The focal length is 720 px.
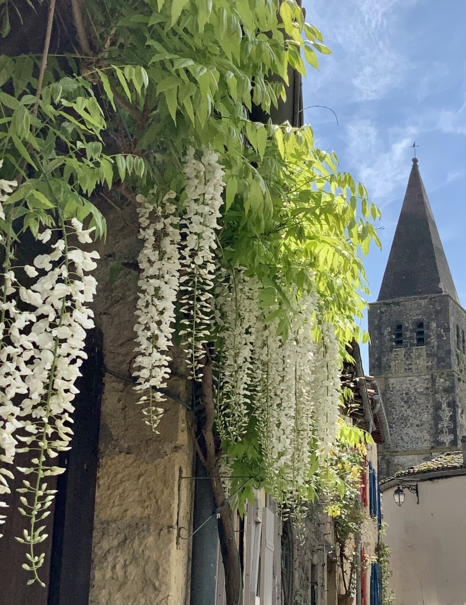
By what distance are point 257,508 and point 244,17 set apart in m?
3.10

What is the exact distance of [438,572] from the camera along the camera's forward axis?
2186 cm

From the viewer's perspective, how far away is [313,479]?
3734 mm

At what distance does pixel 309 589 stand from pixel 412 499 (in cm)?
1537

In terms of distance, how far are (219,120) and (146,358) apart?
2.67ft

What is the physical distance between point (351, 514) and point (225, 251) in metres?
8.24

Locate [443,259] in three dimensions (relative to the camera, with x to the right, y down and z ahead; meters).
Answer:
(12.76, -2.64, 43.53)

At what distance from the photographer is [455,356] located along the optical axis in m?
39.9

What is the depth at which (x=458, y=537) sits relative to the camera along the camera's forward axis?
21547 mm

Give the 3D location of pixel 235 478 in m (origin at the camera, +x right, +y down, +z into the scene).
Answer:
(0.01, 0.77, 3.16)

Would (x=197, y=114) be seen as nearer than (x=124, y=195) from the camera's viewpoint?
Yes

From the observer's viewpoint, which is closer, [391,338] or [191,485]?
[191,485]

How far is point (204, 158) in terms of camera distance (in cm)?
243

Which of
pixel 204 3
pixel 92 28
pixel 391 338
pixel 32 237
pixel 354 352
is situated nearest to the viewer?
pixel 204 3

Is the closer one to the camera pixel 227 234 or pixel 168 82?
pixel 168 82

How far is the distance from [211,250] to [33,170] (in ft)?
2.59

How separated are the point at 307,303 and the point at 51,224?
57.8 inches

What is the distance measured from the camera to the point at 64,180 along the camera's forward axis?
2008mm

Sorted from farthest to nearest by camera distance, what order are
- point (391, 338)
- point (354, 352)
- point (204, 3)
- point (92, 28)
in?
1. point (391, 338)
2. point (354, 352)
3. point (92, 28)
4. point (204, 3)

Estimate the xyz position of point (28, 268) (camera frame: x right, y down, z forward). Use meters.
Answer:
(-0.49, -0.08, 1.73)

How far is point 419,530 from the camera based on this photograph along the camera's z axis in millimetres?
21984

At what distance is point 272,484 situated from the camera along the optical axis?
313 centimetres

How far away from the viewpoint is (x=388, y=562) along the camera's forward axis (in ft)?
59.5
